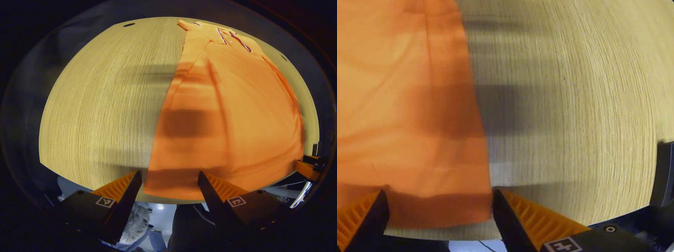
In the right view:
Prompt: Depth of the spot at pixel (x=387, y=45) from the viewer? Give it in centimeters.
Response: 13.9

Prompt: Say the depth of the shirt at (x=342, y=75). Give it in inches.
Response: 5.0

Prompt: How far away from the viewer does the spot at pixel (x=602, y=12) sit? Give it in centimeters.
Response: 19.5

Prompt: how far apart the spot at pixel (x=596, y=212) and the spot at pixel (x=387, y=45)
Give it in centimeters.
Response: 23.6

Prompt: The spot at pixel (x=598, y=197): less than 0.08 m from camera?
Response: no

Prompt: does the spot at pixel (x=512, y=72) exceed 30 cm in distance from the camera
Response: no

